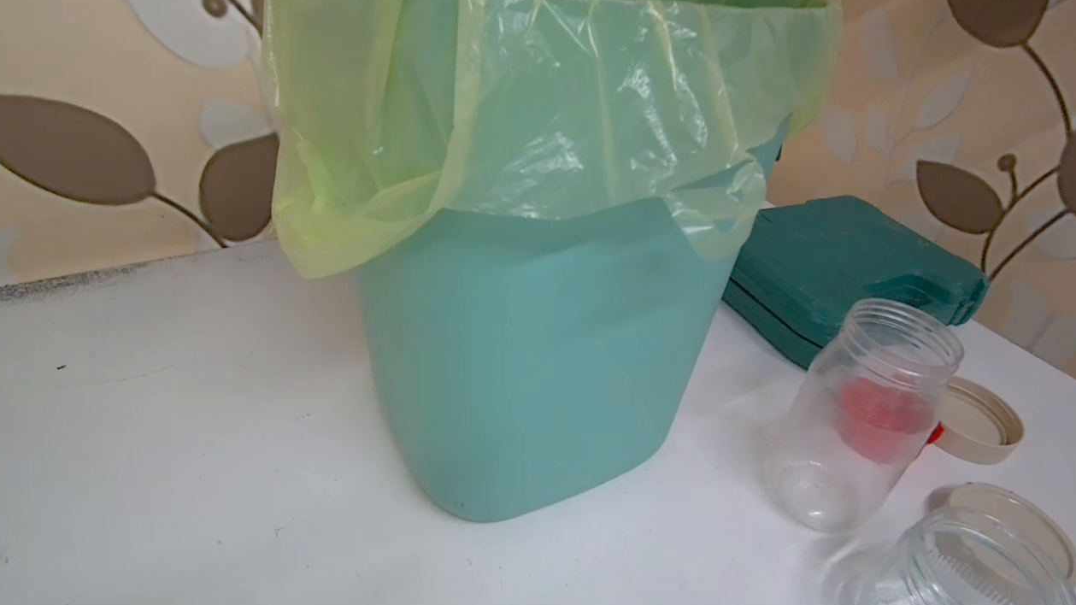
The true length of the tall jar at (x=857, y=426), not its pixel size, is 14.0 centimeters.
